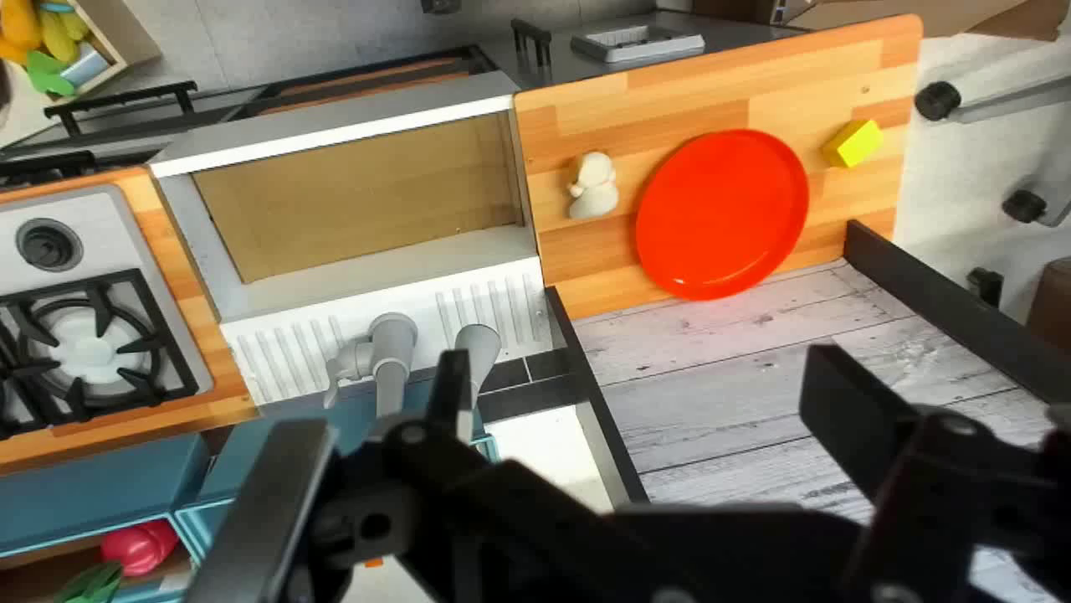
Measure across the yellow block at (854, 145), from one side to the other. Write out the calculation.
Physical size ≈ 4.1 cm
Opposite edges: (839, 128), (866, 158)
Size in pixels = √((866 - 839)² + (158 - 128)²) = 40 px
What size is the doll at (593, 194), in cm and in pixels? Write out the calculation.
Physical size ≈ 6.4 cm
Opposite edges: (593, 152), (593, 218)
Size in pixels = 218 - 152 = 66 px
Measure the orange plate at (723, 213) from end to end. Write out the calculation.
Physical size ≈ 18.9 cm
Opposite edges: (652, 281), (787, 145)
Size in pixels = √((787 - 652)² + (281 - 145)²) = 192 px
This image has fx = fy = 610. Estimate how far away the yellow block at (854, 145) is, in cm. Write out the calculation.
Depth = focal length · physical size / size in pixels = 610 · 4.1 / 40 = 62.5 cm
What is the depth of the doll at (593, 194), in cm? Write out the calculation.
Depth = focal length · physical size / size in pixels = 610 · 6.4 / 66 = 59.2 cm
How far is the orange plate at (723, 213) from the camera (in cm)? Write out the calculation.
Depth = focal length · physical size / size in pixels = 610 · 18.9 / 192 = 60.0 cm
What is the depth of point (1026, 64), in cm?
116.7
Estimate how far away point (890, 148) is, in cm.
64.0
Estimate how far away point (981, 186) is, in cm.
127.9
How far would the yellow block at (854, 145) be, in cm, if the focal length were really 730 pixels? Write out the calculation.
Depth = focal length · physical size / size in pixels = 730 · 4.1 / 40 = 74.8 cm
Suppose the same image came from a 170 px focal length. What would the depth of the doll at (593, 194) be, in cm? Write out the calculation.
Depth = focal length · physical size / size in pixels = 170 · 6.4 / 66 = 16.5 cm
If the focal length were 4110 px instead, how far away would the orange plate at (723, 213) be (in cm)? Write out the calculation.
Depth = focal length · physical size / size in pixels = 4110 · 18.9 / 192 = 404.6 cm
